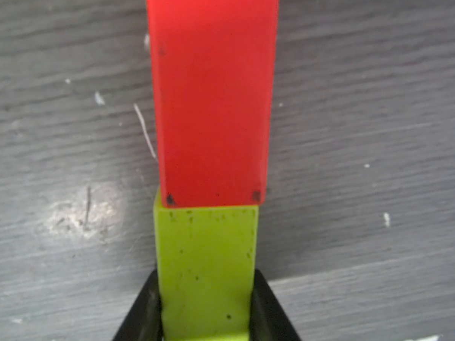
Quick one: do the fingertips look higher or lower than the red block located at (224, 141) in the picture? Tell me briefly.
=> In the picture, the fingertips appear lower than the red block located at (224, 141).
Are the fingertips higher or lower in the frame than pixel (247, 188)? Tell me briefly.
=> In the frame, the fingertips appear lower than pixel (247, 188).
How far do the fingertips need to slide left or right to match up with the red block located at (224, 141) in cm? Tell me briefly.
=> 0.3 centimeters right or so.
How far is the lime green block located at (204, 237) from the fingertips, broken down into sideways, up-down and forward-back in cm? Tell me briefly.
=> 0.2 centimeters left, 3.1 centimeters up and 1.0 centimeters back, gripper frame.
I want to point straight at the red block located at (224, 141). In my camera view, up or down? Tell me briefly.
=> Up from the camera's view.
